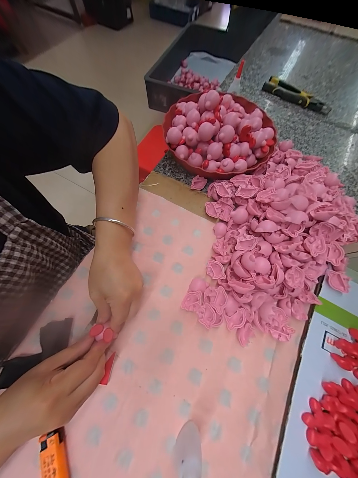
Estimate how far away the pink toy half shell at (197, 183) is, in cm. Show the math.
Opposite edges: (201, 176), (196, 190)
Physical span across the view ≈ 3.0 cm
Span in pixels = √((201 - 196)² + (190 - 176)²) = 15 px
Focal length ≈ 150 px
Distance = focal length × physical span / span in pixels = 150 × 3.0 / 15 = 30.0 cm
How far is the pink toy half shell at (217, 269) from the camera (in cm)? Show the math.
Opposite edges: (213, 259), (213, 279)
Physical span across the view ≈ 3.4 cm
Span in pixels = 279 - 259 = 20 px
Distance = focal length × physical span / span in pixels = 150 × 3.4 / 20 = 25.5 cm
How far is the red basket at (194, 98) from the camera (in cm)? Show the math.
Opposite edges: (163, 136), (276, 136)
Physical span across the view ≈ 24.7 cm
Span in pixels = 276 - 163 = 113 px
Distance = focal length × physical span / span in pixels = 150 × 24.7 / 113 = 32.8 cm
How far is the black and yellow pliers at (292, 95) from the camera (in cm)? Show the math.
Opposite edges: (264, 82), (329, 111)
Physical span across the view ≈ 20.6 cm
Span in pixels = √((329 - 264)² + (111 - 82)²) = 71 px
Distance = focal length × physical span / span in pixels = 150 × 20.6 / 71 = 43.5 cm
